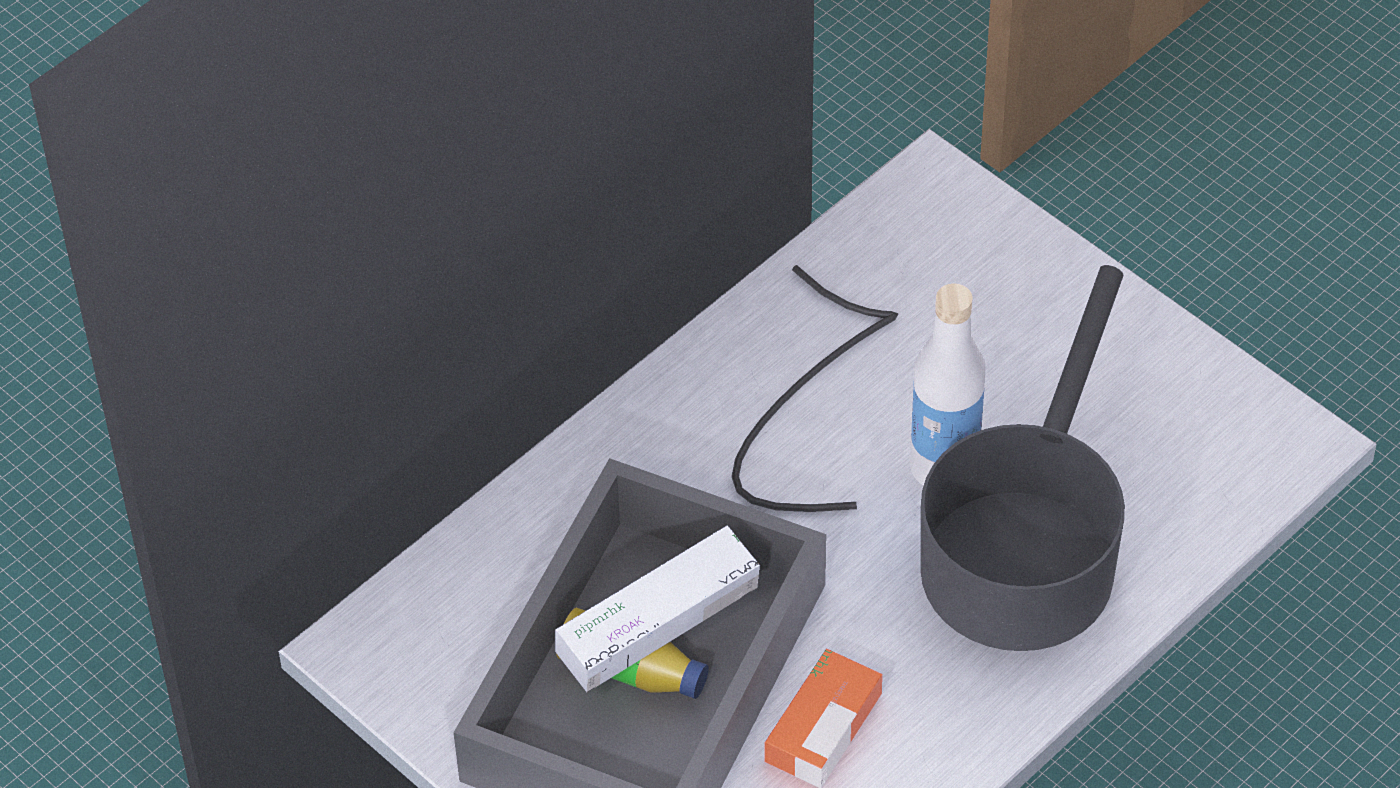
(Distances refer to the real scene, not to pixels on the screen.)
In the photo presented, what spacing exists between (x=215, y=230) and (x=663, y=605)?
1.560 feet

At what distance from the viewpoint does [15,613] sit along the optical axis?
419.2cm

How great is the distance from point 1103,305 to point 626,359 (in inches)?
24.26

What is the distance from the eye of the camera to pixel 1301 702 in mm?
4097

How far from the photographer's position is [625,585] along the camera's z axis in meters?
3.282

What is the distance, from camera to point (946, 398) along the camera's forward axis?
127.37 inches

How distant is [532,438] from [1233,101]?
4.165 ft

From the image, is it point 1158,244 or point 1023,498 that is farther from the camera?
point 1158,244

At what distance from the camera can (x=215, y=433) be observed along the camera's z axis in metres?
3.290

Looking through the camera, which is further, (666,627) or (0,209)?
(0,209)

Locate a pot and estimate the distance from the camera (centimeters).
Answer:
(1026, 517), 331.8 centimeters

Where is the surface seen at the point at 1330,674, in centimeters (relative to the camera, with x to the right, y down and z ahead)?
(67.4, 30.0, 411.8)

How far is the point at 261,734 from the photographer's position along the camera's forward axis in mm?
3651

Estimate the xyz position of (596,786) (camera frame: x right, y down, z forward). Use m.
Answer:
(-0.083, 0.313, 3.077)

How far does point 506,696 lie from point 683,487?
24.0cm

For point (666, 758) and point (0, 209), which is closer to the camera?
point (666, 758)

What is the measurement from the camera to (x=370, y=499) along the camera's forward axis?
3.550 metres

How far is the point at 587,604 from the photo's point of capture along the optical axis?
10.732ft
